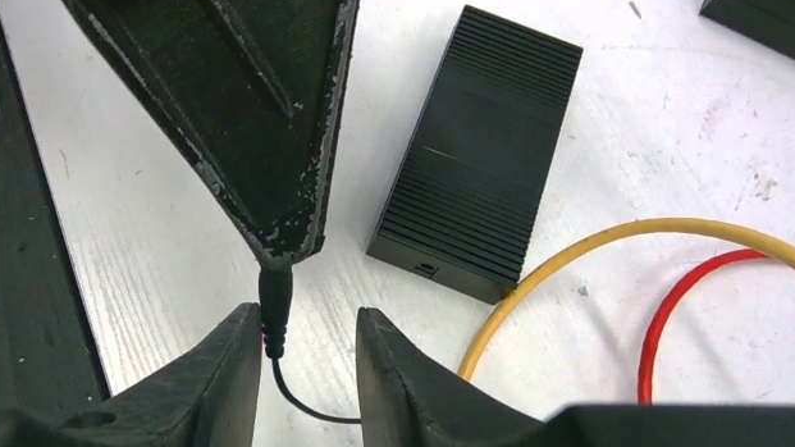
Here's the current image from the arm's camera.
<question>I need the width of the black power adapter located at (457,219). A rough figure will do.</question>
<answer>about 6 cm</answer>
